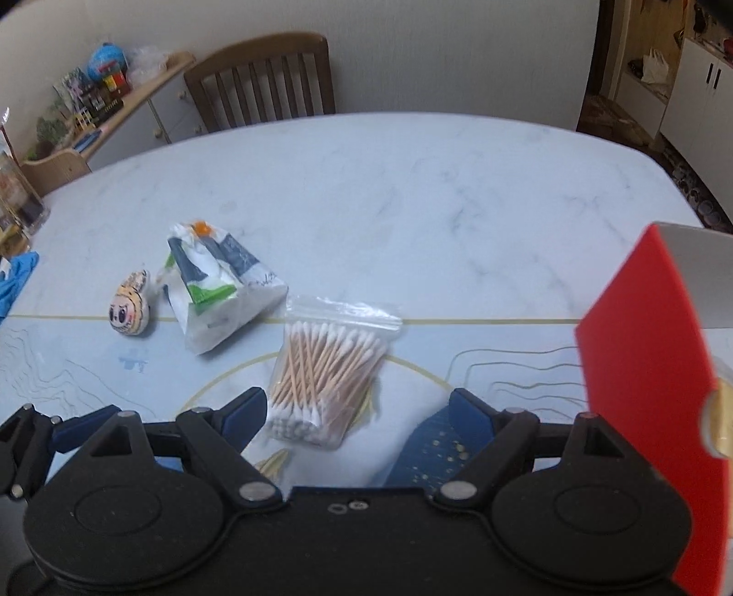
| closest to lens, the point at <437, 45> or the point at <569, 532> | The point at <569, 532> |
| the point at <545, 439> distance from viewpoint | 3 in |
| the point at <538, 308> depth value | 9 in |
| the point at <79, 262> or the point at <540, 340> in front | The point at <540, 340> |
| viewer distance to the point at <202, 400> | 8 in |
| d(the point at <202, 400>, the point at <569, 532>) | 9 in |
| true distance the point at <437, 45> to the point at <538, 308> | 37 in |
